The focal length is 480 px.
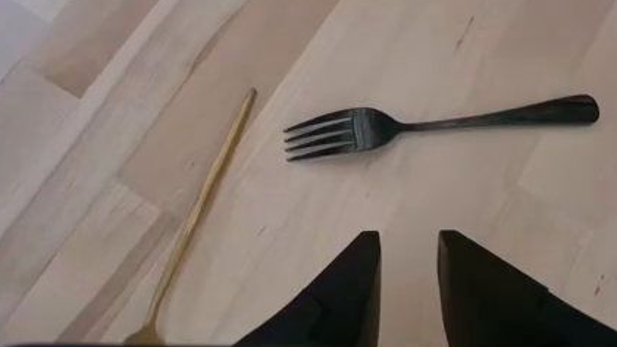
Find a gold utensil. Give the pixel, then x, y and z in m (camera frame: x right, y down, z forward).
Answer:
(201,205), at (-0.056, 0.017, 0.262)

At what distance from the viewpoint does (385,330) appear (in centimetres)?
23.8

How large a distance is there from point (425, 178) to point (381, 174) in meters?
0.024

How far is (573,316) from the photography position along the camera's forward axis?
63 millimetres

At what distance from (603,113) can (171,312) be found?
0.257m

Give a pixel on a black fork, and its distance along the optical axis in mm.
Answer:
(439,125), 256 mm

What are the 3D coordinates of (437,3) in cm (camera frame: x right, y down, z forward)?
(7.7, -10.2, 27.6)

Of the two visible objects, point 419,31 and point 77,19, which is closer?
point 419,31

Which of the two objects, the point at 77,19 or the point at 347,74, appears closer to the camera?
the point at 347,74

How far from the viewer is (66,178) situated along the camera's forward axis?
28.0cm

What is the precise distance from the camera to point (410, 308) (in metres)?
0.239

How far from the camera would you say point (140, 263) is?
26.3cm

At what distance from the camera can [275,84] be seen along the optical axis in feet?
0.908

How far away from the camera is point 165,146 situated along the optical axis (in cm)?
27.7

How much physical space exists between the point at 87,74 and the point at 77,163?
5.4 cm

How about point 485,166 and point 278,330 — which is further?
point 485,166

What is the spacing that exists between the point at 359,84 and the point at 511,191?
103mm

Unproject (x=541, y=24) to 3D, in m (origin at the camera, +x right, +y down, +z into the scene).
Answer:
(0.137, -0.088, 0.264)

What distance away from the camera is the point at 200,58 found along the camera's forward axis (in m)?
0.287
